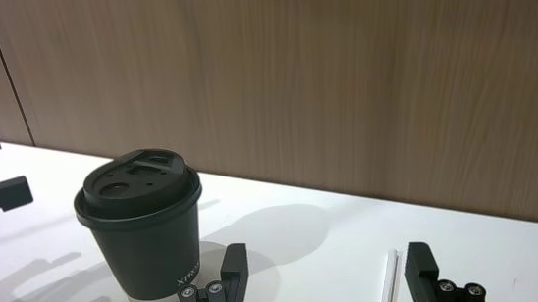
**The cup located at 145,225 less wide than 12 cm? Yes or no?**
yes

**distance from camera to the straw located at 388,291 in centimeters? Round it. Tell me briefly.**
Depth: 32 cm.

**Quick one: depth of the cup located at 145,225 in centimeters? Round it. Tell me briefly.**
Around 26 cm.

